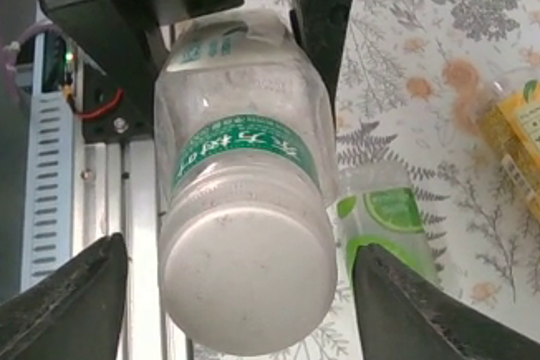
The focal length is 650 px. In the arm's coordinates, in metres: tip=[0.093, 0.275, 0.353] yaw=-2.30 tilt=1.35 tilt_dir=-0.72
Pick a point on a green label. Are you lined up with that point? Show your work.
Green label: at (255, 133)
Going straight down, the gripper lands at: (239, 255)
Offset right in the image ≈ 0.003 m
Offset up in the image ≈ 0.037 m
Image right, in the arm's axes = (cos(yaw), sin(yaw)) = (cos(-2.30), sin(-2.30)) = (-0.666, -0.746)
Image up, in the arm's axes = (-sin(yaw), cos(yaw)) = (0.746, -0.666)
Move = offset right * image right + offset up * image up = 0.003 * (-0.666, -0.746) + 0.037 * (0.746, -0.666) = (0.026, -0.027) m
Target = tip + move = (0.093, 0.275) + (0.026, -0.027) = (0.119, 0.248) m
Length of the move = sqrt(0.026^2 + (-0.027)^2) = 0.037 m
Lined up (within 0.02 m)? 0.037 >= 0.02, so no
